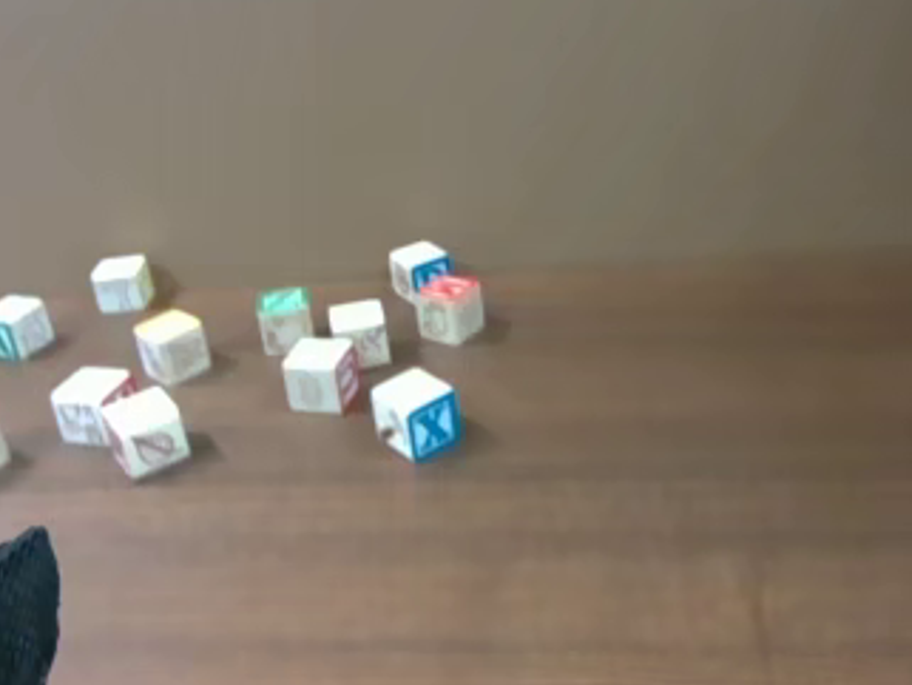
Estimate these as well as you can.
[request] Is the right half of the image free of the bee-picture cube near column 319, row 365?
[reply] yes
[request] Which vertical edge of the picture, right or left, is furthest from the bee-picture cube near column 319, row 365?
[reply] right
